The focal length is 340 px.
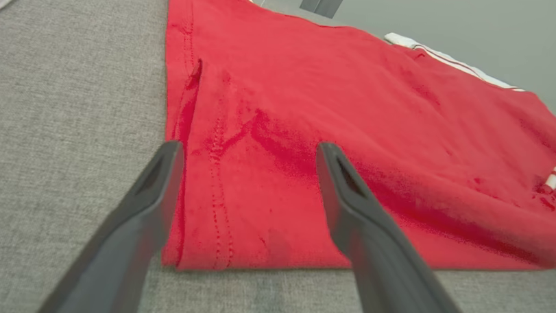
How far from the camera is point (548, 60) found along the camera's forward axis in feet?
2.753

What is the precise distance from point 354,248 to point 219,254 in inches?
2.39

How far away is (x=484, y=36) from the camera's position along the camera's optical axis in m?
0.767

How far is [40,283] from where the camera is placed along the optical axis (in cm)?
10.3

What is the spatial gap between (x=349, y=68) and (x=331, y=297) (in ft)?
0.600

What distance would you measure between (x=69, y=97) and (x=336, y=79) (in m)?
0.179

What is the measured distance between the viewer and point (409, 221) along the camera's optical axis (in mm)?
187

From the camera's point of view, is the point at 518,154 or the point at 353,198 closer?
the point at 353,198

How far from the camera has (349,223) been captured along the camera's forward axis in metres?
0.085

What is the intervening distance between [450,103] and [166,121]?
0.241m

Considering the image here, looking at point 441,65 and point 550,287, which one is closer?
point 550,287

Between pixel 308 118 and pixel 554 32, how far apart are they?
0.878 meters

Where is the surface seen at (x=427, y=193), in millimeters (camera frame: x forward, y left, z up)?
(183, -76, -18)

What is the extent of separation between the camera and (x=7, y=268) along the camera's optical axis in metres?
0.101

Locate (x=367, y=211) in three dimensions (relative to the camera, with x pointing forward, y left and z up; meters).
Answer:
(0.084, -0.021, -0.013)

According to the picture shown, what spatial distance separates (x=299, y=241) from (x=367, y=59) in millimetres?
203

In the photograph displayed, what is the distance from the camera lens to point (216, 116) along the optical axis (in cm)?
16.4

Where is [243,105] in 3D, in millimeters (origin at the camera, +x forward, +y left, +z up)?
(176, 19, 27)

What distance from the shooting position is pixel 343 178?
9.4 cm

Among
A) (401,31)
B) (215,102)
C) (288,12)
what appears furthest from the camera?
(401,31)

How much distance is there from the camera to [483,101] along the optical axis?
323mm

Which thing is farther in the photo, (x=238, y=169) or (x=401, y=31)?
(x=401, y=31)

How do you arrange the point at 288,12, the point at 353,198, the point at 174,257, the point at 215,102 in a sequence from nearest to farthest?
the point at 353,198
the point at 174,257
the point at 215,102
the point at 288,12
